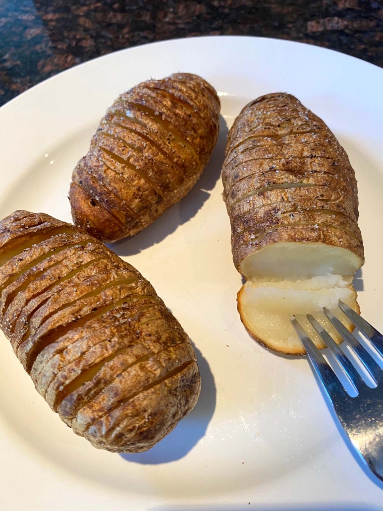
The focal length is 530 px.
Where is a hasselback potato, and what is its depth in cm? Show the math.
Pixel: (289, 220)
Edge pixels: (279, 93), (301, 352)
Span in the image = √((301 - 279)² + (352 - 93)²) = 260 px
Physical span ≈ 11.1 cm
Depth = focal length × physical span / span in the image = 530 × 11.1 / 260 = 22.6 cm
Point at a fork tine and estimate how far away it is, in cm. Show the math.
Pixel: (319, 364)
Edge pixels: (292, 318), (338, 397)
Span in the image = √((338 - 292)² + (397 - 318)²) = 91 px
Physical span ≈ 3.7 cm
Depth = focal length × physical span / span in the image = 530 × 3.7 / 91 = 21.5 cm
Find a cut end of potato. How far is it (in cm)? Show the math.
Pixel: (300, 261)
Edge pixels: (240, 265), (361, 259)
Span in the image = √((361 - 240)² + (265 - 259)²) = 121 px
Physical span ≈ 5.2 cm
Depth = focal length × physical span / span in the image = 530 × 5.2 / 121 = 22.8 cm
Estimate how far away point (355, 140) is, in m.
0.269
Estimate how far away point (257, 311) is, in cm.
23.6
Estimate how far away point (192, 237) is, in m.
0.264
